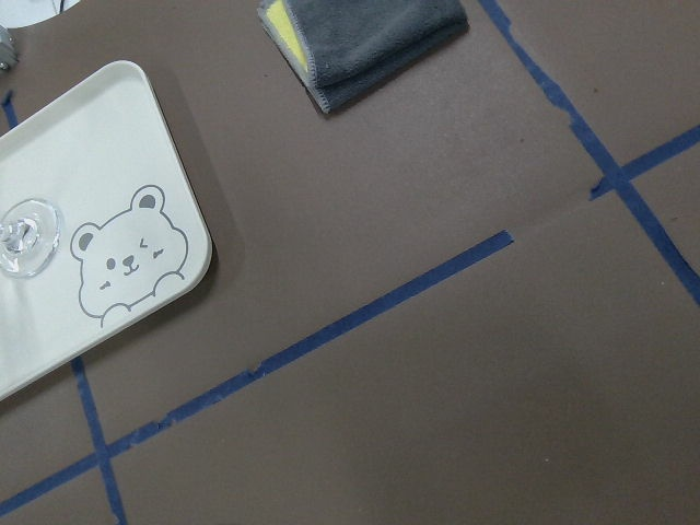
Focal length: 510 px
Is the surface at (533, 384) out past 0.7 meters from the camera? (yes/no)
No
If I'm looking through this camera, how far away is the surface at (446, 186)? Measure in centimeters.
33.9 centimeters
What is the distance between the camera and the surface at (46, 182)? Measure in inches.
17.3 inches
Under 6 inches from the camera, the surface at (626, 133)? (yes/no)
No
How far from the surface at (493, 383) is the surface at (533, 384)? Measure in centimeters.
2.2 centimeters
